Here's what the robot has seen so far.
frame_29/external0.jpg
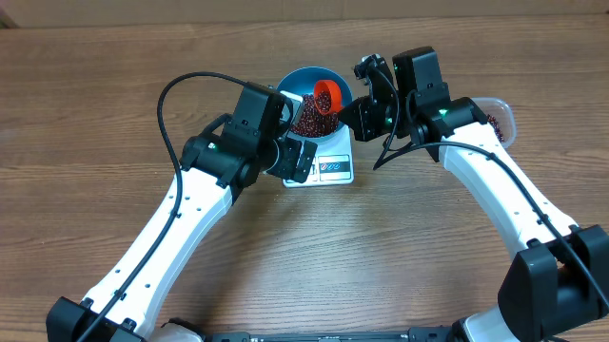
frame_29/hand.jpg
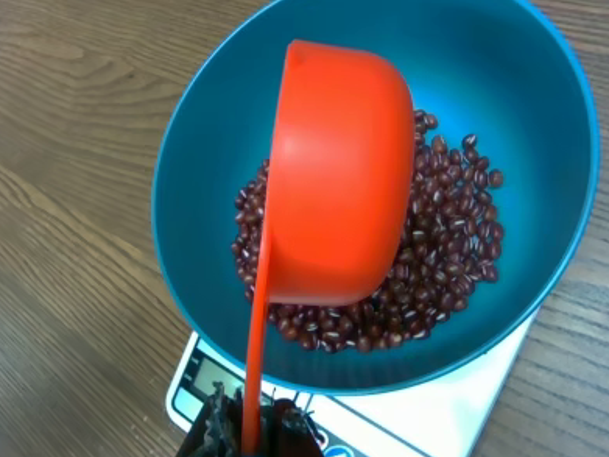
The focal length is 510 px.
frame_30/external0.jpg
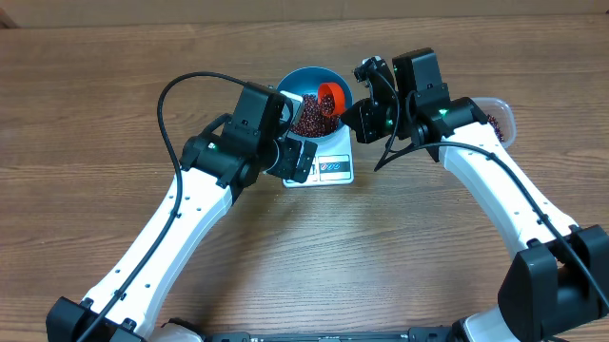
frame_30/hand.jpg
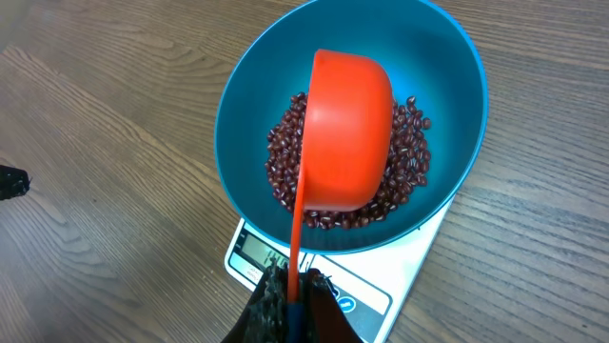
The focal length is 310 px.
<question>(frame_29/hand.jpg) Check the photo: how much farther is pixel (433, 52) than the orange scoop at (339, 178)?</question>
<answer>12.1 centimetres.</answer>
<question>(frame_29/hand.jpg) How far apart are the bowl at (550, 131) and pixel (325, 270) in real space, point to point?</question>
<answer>12.1 centimetres.</answer>
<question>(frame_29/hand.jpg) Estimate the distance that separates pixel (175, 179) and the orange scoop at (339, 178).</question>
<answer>13.6 centimetres.</answer>
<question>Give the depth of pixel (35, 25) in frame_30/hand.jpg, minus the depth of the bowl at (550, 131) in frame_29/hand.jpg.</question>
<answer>41.6 centimetres.</answer>
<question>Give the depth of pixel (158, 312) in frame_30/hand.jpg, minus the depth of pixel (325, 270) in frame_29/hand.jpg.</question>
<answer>20.9 centimetres.</answer>
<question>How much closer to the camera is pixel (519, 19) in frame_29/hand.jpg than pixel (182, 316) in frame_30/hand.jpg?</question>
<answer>12.9 centimetres.</answer>
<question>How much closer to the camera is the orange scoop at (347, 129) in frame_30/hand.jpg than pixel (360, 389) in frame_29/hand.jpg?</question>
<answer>5.3 centimetres.</answer>
